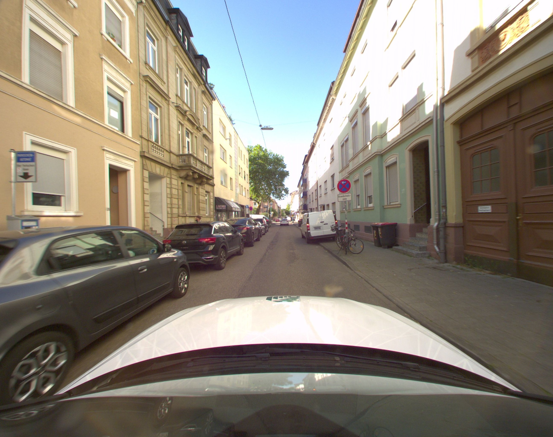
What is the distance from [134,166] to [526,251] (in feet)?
43.0

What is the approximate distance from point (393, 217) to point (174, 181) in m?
12.0

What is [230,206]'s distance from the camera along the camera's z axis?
21.0m

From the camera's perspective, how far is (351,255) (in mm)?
7744

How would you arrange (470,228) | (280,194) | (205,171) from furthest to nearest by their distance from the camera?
1. (280,194)
2. (205,171)
3. (470,228)

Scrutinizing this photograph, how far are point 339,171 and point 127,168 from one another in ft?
49.6

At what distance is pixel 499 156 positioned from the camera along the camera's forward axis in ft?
15.6

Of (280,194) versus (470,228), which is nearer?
(470,228)

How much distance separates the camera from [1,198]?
4957 millimetres

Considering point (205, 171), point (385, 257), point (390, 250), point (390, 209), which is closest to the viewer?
point (385, 257)

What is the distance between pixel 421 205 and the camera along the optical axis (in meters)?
7.98

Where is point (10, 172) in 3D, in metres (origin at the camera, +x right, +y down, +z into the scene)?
(-6.71, -1.09, 5.14)

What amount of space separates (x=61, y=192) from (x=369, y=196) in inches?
505

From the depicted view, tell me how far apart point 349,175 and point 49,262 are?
48.9 ft

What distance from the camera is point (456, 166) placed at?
5793 mm

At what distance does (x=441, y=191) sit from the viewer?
6114 mm

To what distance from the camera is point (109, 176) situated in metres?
8.09

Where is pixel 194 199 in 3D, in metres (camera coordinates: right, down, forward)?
(-6.25, -1.28, 15.13)

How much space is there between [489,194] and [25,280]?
805 centimetres

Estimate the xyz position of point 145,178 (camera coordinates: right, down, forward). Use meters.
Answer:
(-6.54, -1.87, 10.03)

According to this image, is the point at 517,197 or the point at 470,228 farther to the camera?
the point at 470,228

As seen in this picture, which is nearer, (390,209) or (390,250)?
(390,250)

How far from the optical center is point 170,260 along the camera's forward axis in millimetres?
3894
